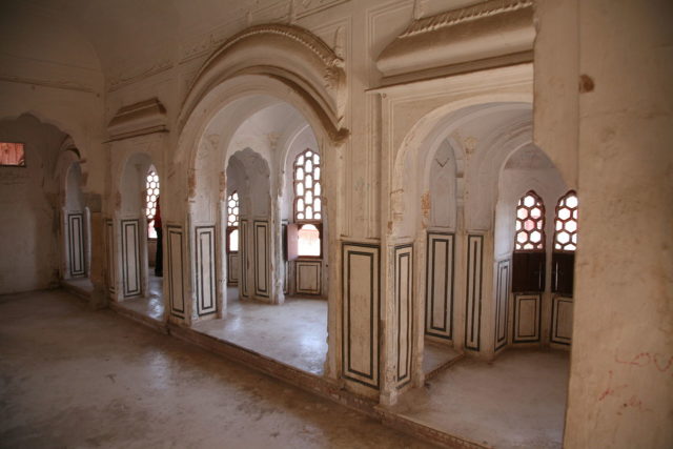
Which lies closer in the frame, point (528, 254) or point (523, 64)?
point (523, 64)

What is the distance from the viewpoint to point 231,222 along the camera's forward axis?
9.26m

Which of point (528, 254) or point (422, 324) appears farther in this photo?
point (528, 254)

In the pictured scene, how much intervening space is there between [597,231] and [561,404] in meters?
3.75

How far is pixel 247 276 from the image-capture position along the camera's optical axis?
312 inches

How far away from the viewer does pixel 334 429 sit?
401cm

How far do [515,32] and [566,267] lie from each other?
3619 millimetres

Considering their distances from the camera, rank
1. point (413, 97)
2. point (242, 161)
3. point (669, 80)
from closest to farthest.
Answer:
point (669, 80) < point (413, 97) < point (242, 161)

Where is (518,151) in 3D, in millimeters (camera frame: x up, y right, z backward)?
(909, 2285, -5652)

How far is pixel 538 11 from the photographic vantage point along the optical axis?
1.33 metres

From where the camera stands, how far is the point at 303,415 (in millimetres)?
4250

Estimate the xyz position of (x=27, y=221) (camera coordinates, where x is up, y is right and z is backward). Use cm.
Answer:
(7, -643, -940)

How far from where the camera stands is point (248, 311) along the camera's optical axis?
7.14m

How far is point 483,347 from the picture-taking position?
5344 mm

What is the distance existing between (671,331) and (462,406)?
3.33 m

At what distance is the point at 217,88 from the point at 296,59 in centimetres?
143

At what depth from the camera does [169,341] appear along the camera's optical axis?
20.9 ft

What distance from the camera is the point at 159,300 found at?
8133 mm

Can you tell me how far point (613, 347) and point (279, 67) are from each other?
432 cm

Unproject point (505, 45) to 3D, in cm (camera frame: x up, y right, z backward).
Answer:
(127, 120, -320)

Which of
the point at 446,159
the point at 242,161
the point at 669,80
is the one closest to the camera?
the point at 669,80

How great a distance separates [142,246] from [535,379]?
6.83m

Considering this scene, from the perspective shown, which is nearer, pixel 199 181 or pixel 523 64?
pixel 523 64
